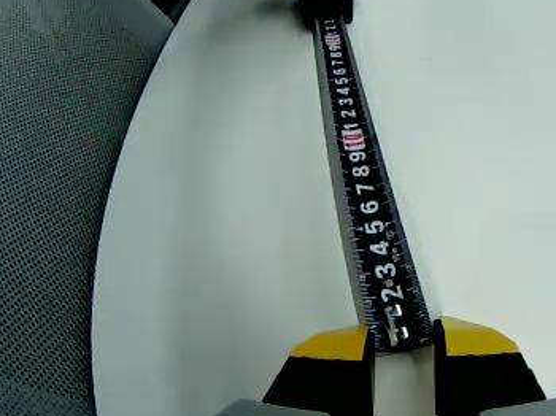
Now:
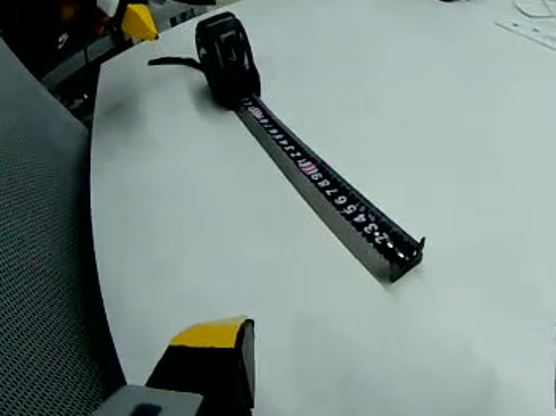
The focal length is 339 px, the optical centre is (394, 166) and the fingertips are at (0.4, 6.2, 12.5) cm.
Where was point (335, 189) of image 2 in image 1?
[368, 173]
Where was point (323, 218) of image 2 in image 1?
[336, 204]
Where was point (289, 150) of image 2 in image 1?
[344, 104]
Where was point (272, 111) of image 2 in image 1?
[351, 44]
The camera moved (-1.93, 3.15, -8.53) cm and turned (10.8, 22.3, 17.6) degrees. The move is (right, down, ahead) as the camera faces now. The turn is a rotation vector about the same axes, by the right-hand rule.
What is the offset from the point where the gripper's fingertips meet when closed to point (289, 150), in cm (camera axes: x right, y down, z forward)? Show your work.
Match in image 1: (344, 104)
Lens distortion: small
Corrected for the turn = (344, 104) rotated by (-10.8, -22.3, -17.6) degrees = (187, 207)
Shift in x = 187 - 289 = -102 px
Pixels from centre = 187 - 394 = -207 px
Depth = (focal length × move right - pixels from centre × move ahead) / shift = (339 × (-1.93) - (-207) × (-8.53)) / (-102) = (-654.27 - 1765.71) / (-102) = -2419.98 / (-102) = 23.7 cm
Right of the camera ≈ -7.6 cm
Down from the camera ≈ -1.2 cm
Offset = (right, down, depth) - fingertips = (-7.6, -1.2, 23.7) - (0.4, 6.2, 12.5) = (-8.0, -7.4, 11.2) cm
Between the fingers? no
